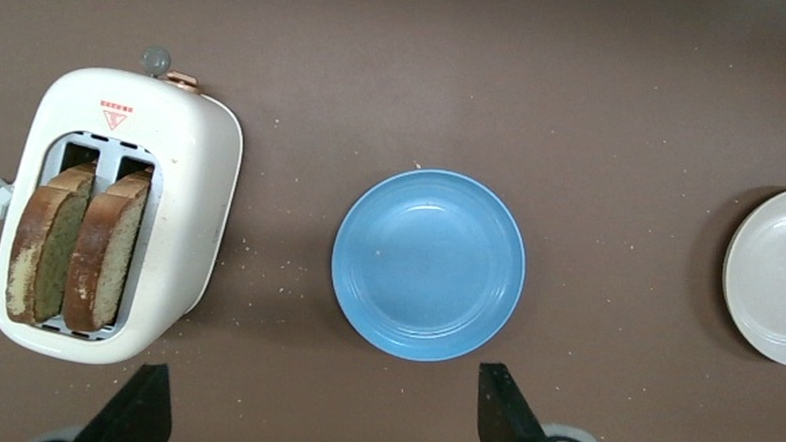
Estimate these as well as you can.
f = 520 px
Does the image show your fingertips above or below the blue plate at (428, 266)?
below

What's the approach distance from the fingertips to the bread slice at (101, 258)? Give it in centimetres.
16.6 centimetres

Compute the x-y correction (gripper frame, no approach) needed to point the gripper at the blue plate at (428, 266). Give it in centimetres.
right 8.2 centimetres, down 6.5 centimetres

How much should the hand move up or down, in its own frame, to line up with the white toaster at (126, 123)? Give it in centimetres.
up 8.2 centimetres

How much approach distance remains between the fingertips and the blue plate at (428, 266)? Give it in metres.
0.381 metres

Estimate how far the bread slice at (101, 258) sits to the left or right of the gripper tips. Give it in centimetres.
left 15.4 centimetres

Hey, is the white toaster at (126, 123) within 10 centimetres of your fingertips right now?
no

